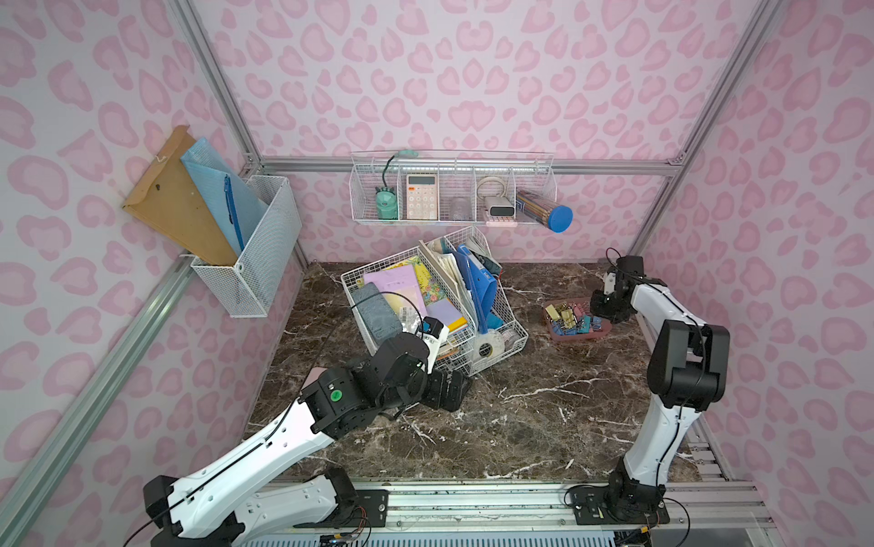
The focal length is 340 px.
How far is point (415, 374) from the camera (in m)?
0.497
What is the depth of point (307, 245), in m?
1.200
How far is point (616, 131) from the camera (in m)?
0.918
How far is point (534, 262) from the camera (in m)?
1.236
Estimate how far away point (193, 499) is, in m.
0.395
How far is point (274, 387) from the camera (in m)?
0.938
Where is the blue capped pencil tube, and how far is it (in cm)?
(558, 218), 84.7 cm
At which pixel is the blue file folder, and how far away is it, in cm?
(480, 284), 89.5 cm
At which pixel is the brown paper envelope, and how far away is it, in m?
(182, 210), 0.698 m
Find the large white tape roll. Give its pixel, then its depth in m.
(496, 342), 0.949 m
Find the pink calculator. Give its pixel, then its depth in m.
(421, 189), 0.963 m
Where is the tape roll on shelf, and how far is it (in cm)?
(486, 178), 97.2 cm
